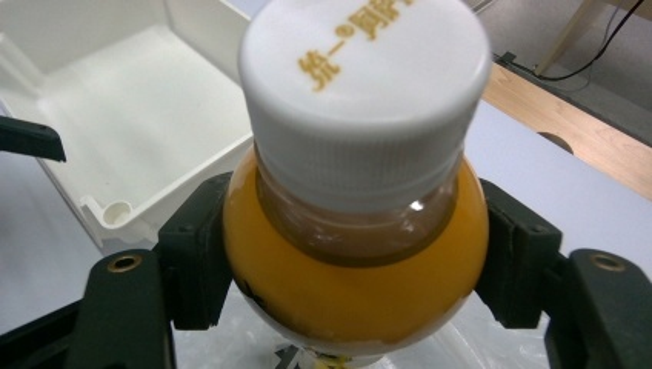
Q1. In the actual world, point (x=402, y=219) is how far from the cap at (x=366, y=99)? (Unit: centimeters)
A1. 2.6 centimeters

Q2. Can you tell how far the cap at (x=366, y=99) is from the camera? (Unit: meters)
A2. 0.046 meters

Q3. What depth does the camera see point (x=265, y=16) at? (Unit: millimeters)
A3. 54 millimeters

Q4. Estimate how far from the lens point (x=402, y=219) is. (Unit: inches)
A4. 2.5 inches

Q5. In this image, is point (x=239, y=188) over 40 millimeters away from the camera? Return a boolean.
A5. true

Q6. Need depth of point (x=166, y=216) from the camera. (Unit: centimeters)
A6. 22.0 centimeters

